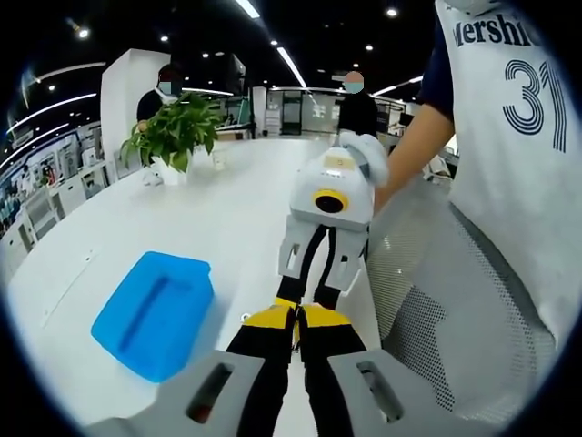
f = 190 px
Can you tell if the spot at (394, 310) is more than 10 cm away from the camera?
yes

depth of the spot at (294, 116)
Roughly 561 cm.

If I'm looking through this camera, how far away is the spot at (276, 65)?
390 cm or so.

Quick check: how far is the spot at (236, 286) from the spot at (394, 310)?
They're about 23 cm apart.

